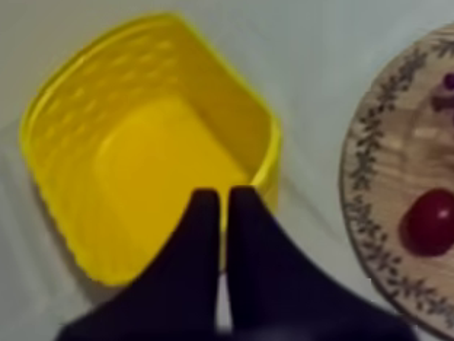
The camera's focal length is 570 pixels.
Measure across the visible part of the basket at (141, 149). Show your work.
Physical size ≈ 19.8 cm
Opposite edges: (40, 196), (252, 90)
Apparent size = √((252 − 40)² + (196 − 90)²) = 237 px
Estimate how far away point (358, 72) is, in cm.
55.6
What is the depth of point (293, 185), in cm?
51.5
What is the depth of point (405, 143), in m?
0.496
